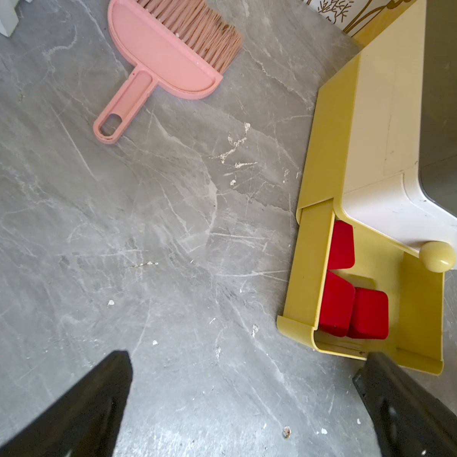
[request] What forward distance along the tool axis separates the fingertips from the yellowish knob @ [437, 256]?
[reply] Along the gripper's pointing direction, the yellowish knob @ [437, 256] lies ahead of the fingertips by 0.136 metres.
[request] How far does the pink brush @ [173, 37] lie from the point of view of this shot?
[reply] The depth of the pink brush @ [173, 37] is 0.264 metres.
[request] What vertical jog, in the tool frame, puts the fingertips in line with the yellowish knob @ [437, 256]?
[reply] For the arm to point straight at the yellowish knob @ [437, 256], its up/down shift in gripper coordinates is 0.047 metres down.
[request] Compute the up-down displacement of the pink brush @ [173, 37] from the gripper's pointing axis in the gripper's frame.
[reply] To line the gripper up with the pink brush @ [173, 37] in its own frame, it must move 0.128 metres up.
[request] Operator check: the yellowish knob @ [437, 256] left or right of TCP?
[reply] Measured against the claw, the yellowish knob @ [437, 256] lies right.
